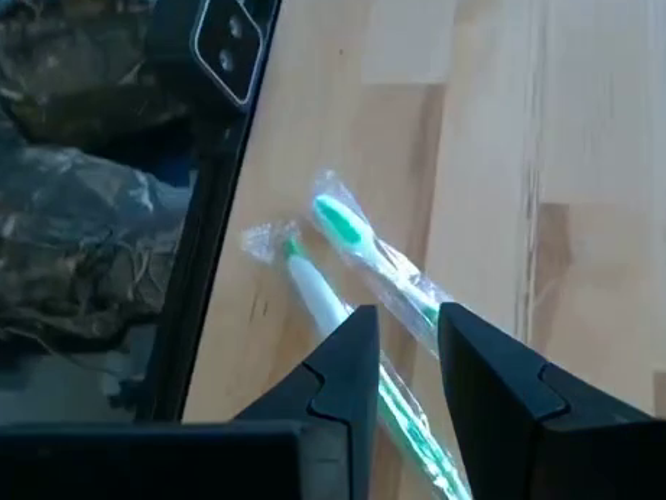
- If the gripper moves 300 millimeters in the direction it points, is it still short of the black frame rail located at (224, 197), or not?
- nope
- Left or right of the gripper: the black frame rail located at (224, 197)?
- left
